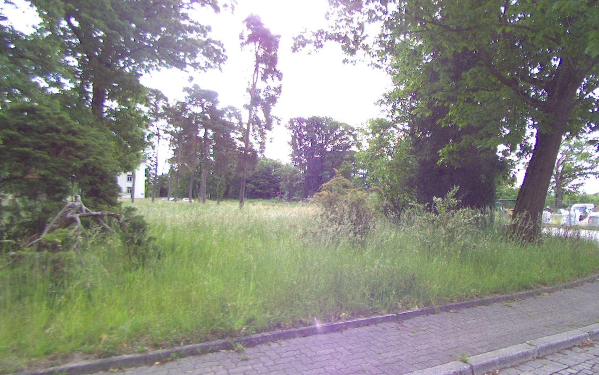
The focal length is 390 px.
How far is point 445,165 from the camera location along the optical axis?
51.4 ft

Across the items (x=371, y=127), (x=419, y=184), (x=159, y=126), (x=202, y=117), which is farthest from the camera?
(x=159, y=126)

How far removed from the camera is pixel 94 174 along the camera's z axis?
400 inches

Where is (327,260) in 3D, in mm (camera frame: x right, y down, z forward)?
(434, 1068, 5889)

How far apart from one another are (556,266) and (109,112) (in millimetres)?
31721

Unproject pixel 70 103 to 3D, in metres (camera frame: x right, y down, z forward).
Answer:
(-15.06, -5.27, 26.61)

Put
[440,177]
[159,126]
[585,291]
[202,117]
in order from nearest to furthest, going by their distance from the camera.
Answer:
[585,291] < [440,177] < [202,117] < [159,126]

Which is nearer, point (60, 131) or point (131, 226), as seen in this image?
point (131, 226)

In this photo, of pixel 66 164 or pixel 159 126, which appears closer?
pixel 66 164

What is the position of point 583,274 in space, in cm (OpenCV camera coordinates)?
(594, 174, 779)

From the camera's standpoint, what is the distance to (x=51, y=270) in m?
4.85

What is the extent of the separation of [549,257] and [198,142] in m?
68.0

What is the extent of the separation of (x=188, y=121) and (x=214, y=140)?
4.78 m

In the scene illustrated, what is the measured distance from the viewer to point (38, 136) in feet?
30.7

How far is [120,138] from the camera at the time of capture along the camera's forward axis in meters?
29.1

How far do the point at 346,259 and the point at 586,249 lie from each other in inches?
295

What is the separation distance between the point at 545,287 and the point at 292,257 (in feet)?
14.8

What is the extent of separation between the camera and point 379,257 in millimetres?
6451

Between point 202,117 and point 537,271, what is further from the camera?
point 202,117

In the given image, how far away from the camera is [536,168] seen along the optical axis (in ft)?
36.1

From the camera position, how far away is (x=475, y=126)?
14.2m

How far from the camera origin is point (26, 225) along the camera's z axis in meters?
9.46

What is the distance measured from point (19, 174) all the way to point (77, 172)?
3.74ft
